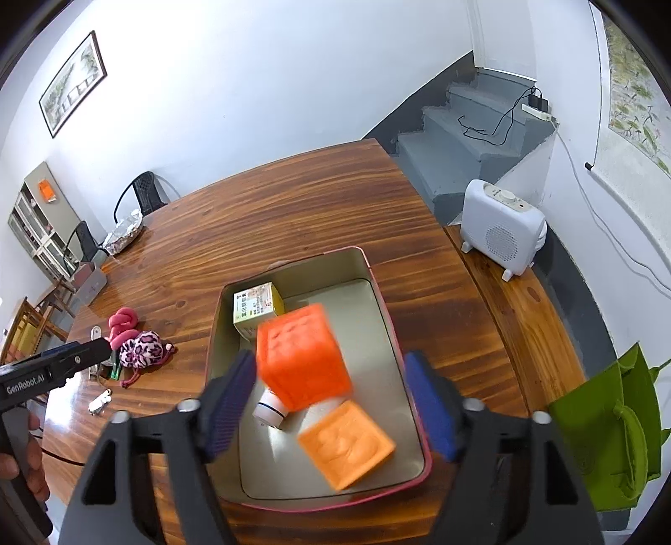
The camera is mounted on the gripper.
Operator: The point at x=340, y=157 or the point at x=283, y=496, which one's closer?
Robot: The point at x=283, y=496.
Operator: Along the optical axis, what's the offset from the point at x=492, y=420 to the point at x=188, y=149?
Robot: 1572 mm.
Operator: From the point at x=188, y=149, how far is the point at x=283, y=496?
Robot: 2239 mm.
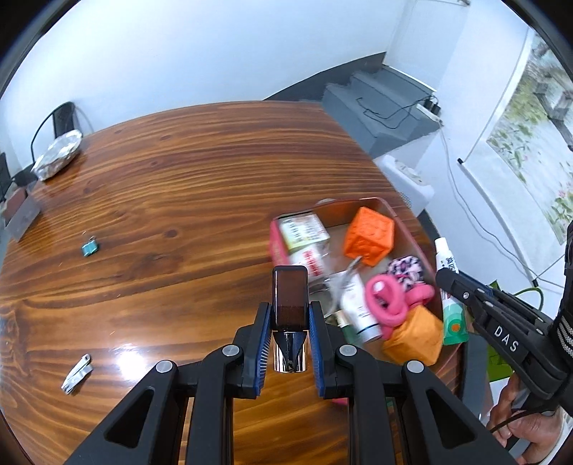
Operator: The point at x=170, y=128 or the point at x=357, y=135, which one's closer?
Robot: The point at x=170, y=128.
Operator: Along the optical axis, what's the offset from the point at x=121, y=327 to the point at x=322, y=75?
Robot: 1191 mm.
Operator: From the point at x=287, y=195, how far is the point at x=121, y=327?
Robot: 316 mm.
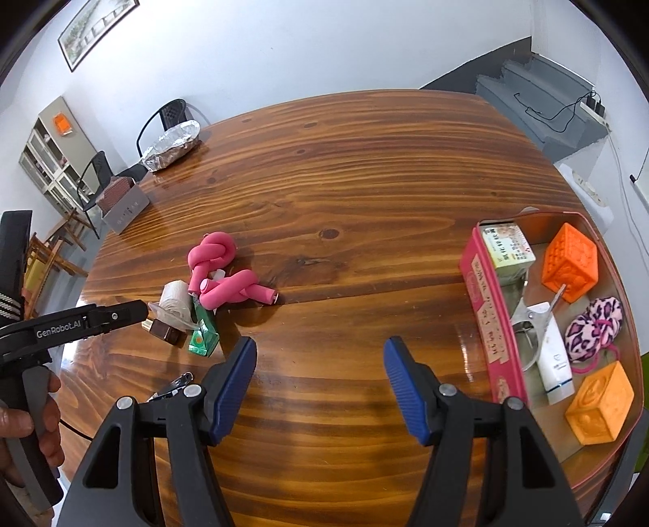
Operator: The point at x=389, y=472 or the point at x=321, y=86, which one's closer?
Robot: The point at x=389, y=472.
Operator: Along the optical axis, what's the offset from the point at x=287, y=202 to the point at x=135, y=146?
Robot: 1492 mm.
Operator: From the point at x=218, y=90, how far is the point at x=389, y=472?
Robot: 2188 mm.
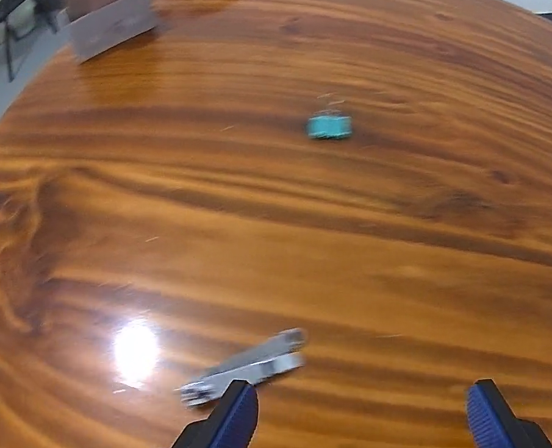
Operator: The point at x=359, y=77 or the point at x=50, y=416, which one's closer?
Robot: The point at x=50, y=416.
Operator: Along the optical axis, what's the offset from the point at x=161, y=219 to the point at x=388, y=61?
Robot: 104 mm.
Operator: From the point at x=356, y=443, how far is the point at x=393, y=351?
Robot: 58 mm.
